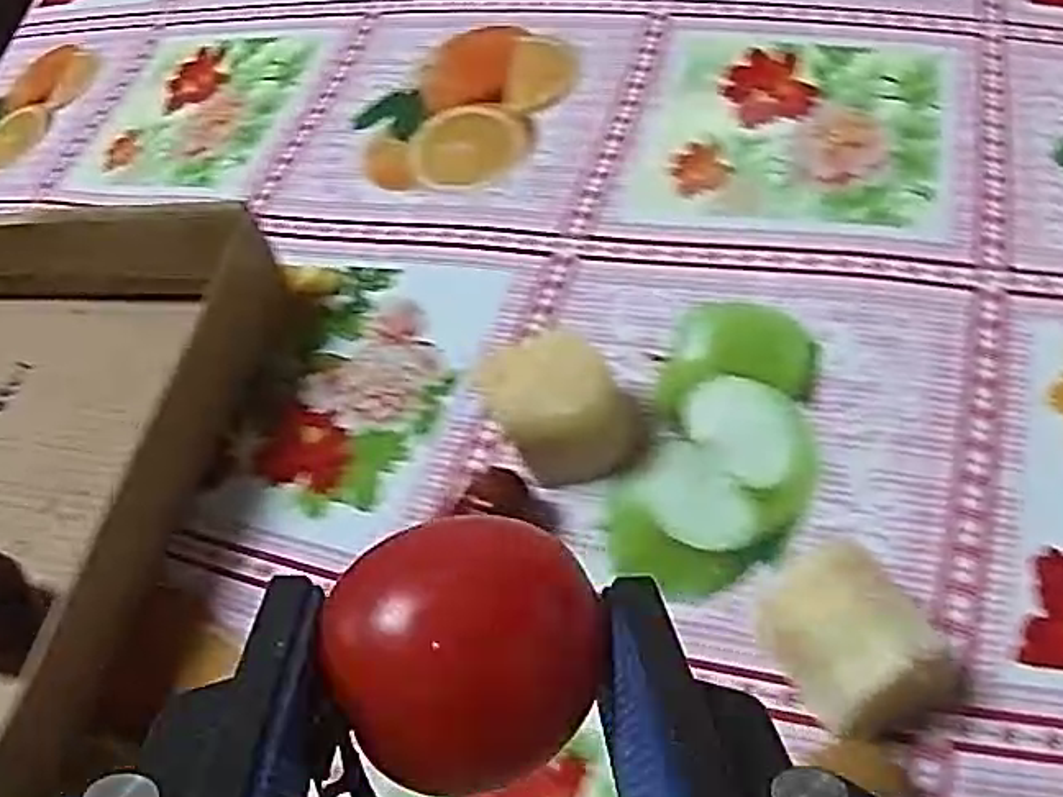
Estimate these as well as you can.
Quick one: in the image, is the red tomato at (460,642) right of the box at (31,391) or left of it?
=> right
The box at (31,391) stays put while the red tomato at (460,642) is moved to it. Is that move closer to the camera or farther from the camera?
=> farther
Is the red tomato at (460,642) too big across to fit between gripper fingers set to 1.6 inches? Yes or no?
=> no
